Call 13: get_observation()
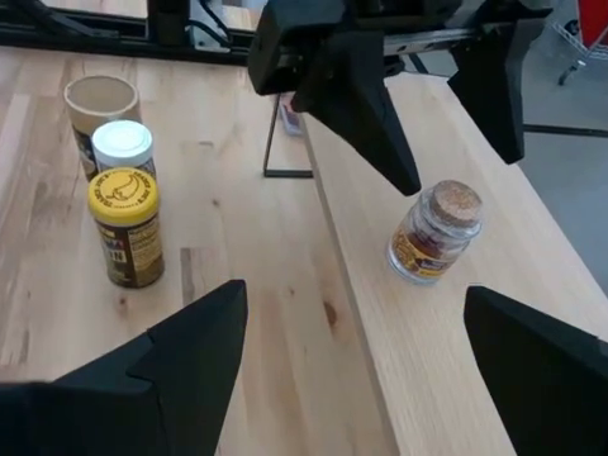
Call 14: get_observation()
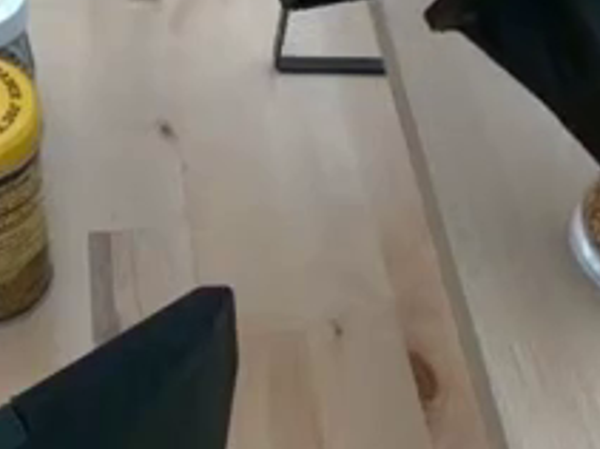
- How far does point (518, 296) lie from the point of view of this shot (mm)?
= 254
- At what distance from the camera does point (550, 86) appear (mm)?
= 218
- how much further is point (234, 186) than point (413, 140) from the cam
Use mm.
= 158
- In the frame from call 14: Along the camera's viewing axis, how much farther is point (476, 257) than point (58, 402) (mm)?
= 183
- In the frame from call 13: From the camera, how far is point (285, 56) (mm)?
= 190
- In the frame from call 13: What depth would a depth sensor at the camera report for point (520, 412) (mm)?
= 80
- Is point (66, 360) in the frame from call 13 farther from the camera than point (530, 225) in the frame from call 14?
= yes
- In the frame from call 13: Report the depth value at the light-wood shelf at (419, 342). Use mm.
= 233
